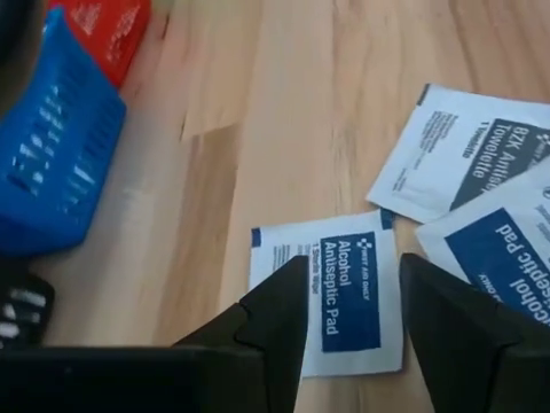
The forward offset of the blue bin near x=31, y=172 from the gripper's fingertips along the gripper's axis is 72 mm.
Centering the claw on the blue bin means moving it 148 mm left and 13 mm up.
Depth-wise, along the approach, the white wipe packet near x=347, y=242 lies in front of the fingers by 30 mm.
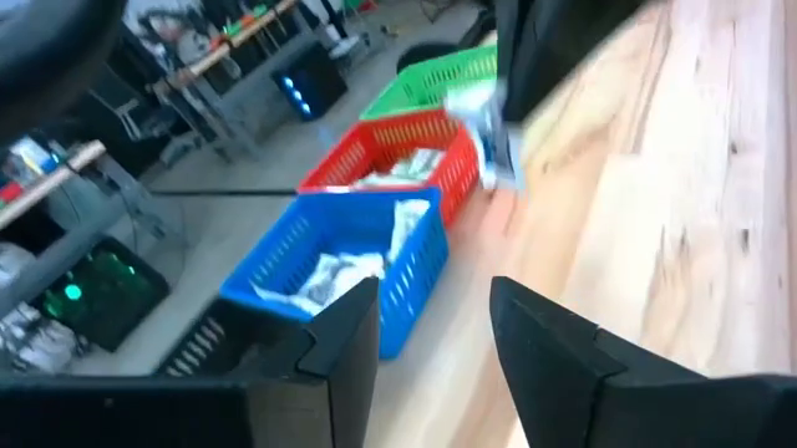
The forward offset of the blue bin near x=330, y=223 from the gripper's fingertips along the gripper's axis is 249 mm.
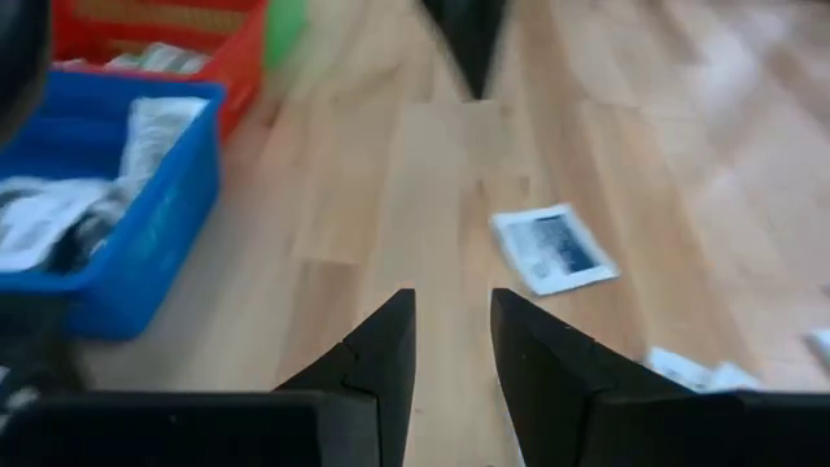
The forward offset of the blue bin near x=68, y=144 from the gripper's fingertips along the gripper's axis is 121 mm.
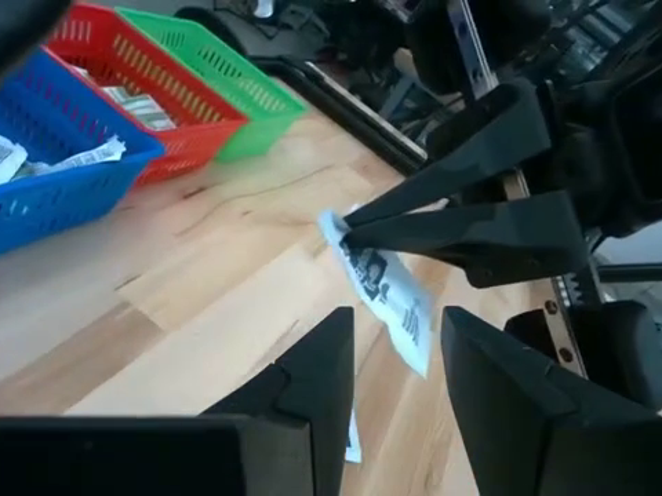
The forward offset of the blue bin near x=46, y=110 from the gripper's fingertips along the gripper's axis is 183 mm.
